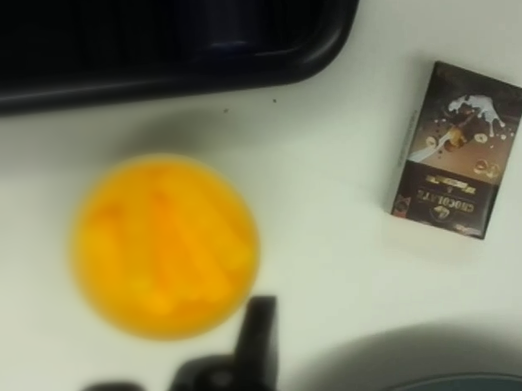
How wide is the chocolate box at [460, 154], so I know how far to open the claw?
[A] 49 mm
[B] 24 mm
A
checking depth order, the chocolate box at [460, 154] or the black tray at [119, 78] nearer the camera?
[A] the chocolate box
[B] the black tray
B
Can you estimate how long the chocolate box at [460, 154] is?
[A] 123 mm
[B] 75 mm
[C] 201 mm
B
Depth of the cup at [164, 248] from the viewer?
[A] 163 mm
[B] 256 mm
B
